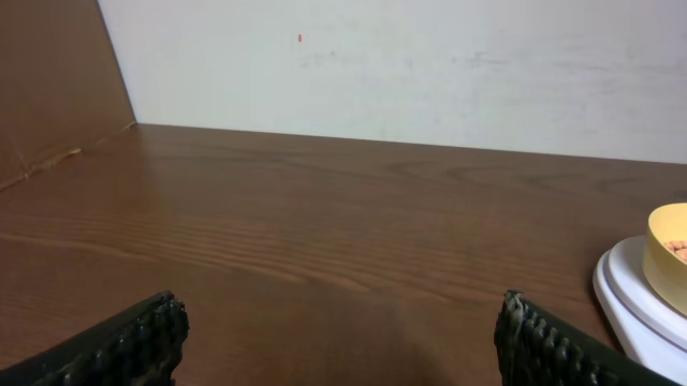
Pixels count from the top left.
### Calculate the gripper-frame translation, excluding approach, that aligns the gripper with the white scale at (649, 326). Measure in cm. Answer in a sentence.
The gripper is lined up with the white scale once it moves 22.4 cm right and 12.7 cm down.

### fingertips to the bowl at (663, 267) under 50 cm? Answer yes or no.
yes

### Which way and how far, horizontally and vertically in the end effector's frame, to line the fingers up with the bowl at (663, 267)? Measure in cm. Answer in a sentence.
To center the bowl at (663, 267) on the tool axis, the gripper moves 23.3 cm right and 8.8 cm down.

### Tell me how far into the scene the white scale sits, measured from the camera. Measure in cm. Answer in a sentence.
Seen from the camera, the white scale lies at a depth of 25.4 cm.

